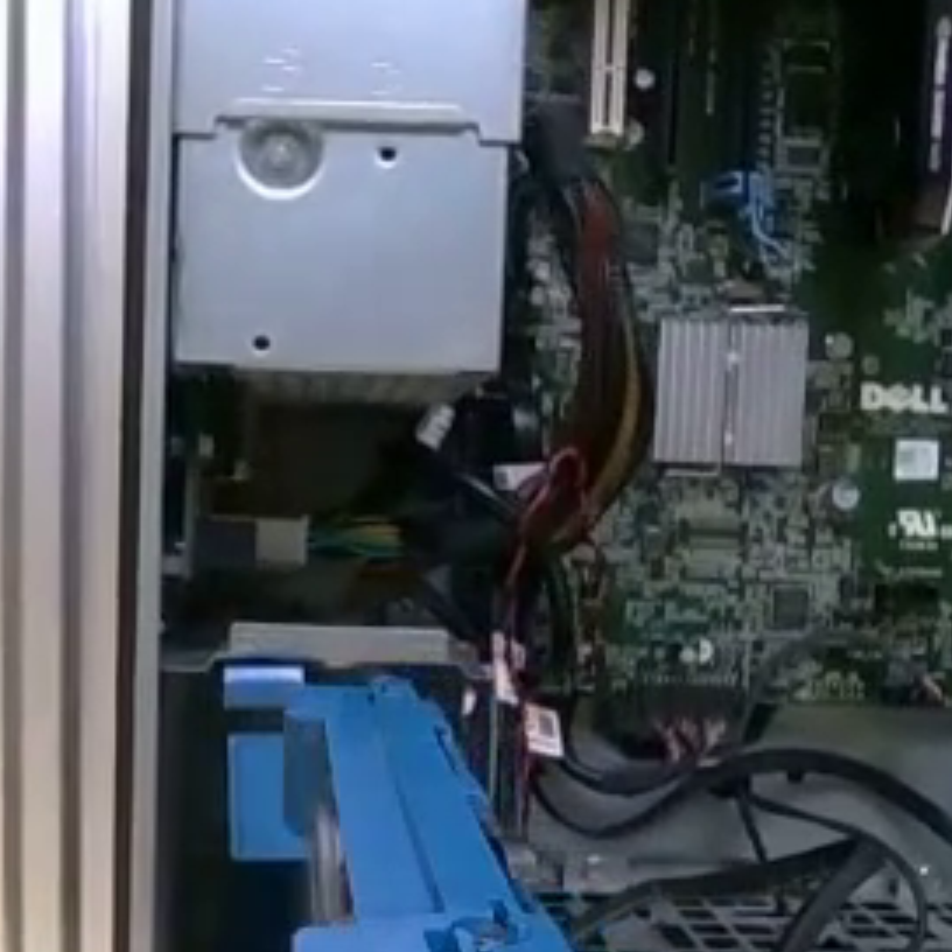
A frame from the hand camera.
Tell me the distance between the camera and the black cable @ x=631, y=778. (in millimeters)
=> 421 mm.
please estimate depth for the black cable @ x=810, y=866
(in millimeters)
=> 410 mm.
